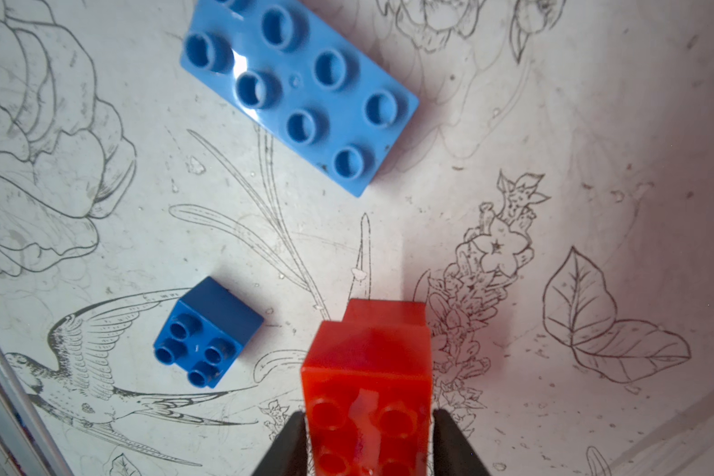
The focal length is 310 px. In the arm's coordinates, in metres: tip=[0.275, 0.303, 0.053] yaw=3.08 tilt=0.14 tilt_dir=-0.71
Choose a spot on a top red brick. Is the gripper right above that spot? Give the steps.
Top red brick: pixel (367, 412)
Spot straight below the gripper: (370, 430)
Error right in the image ≈ 0.000 m
Error up in the image ≈ 0.020 m
Image right, in the arm's axes = (cos(yaw), sin(yaw)) = (cos(3.08), sin(3.08)) = (-0.998, 0.062)
Image up, in the arm's axes = (-sin(yaw), cos(yaw)) = (-0.062, -0.998)
Move = error right * image right + error up * image up = 0.000 * (-0.998, 0.062) + 0.020 * (-0.062, -0.998) = (-0.001, -0.020) m
Target = tip + move = (0.275, 0.303) + (-0.001, -0.020) = (0.274, 0.283) m
Distance to move = sqrt((-0.001)^2 + (-0.020)^2) = 0.02002 m
Lined up (within 0.02 m)? 0.02002 >= 0.02, so no
